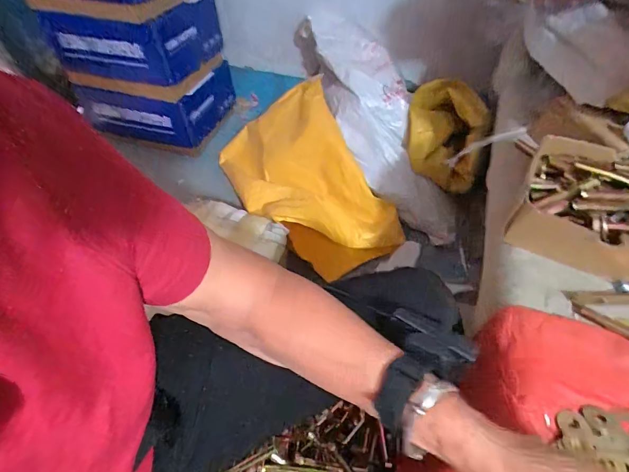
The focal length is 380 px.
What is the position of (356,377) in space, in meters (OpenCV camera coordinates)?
(0.032, 0.108, 0.287)

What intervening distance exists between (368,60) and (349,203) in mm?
475

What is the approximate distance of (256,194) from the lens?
1.016 metres

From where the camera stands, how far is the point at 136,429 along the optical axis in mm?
284

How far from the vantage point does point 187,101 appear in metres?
1.098

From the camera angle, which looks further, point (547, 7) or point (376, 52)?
point (376, 52)

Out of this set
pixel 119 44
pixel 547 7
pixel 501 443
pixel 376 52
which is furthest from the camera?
pixel 376 52

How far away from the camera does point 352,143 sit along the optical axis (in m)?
1.090

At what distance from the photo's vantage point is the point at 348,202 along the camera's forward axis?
0.979 meters

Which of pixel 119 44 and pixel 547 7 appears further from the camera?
pixel 119 44

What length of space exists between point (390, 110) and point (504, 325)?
2.547 feet

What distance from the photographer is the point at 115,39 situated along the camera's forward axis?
937 millimetres

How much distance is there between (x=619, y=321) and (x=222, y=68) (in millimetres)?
1061

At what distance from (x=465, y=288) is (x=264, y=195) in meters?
0.549

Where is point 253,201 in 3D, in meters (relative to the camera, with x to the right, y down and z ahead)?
(-0.166, -0.095, 1.027)

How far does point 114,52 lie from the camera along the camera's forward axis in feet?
3.177

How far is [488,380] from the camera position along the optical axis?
0.360 meters

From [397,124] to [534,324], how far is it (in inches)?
30.72

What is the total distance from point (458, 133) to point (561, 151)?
61.6 cm

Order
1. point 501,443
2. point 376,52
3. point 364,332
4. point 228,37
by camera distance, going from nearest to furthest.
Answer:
1. point 501,443
2. point 364,332
3. point 376,52
4. point 228,37

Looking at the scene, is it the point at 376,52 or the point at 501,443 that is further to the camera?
the point at 376,52

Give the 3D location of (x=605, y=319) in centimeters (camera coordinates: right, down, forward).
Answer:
(30.9, 8.8, 39.9)

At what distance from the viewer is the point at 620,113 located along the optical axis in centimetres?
51.9
